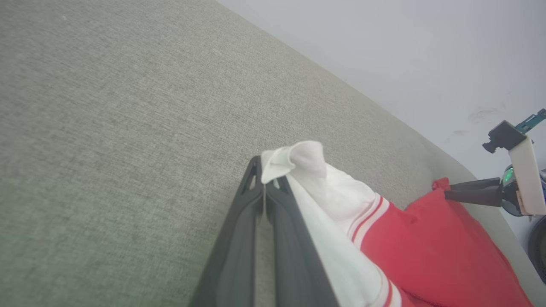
The pale wall located at <405, 51> has a depth from the camera of 21.6 inches.
Out of the spot at pixel <213, 123> and the spot at pixel <90, 221>, the one further from the camera is the spot at pixel <213, 123>.
The estimated depth of the spot at pixel <128, 207> from the camera is 4.4 inches.
The spot at pixel <46, 183> and the pale wall located at <405, 51> are 27.9 inches apart.
Checking the spot at pixel <46, 183> against the spot at pixel <238, 118>, the farther from the camera turns out to be the spot at pixel <238, 118>.
Relative to the camera, the spot at pixel <56, 260> sits at a depth of 3.4 inches.
Judging by eye, the spot at pixel <207, 156> is 5.9 inches from the camera.
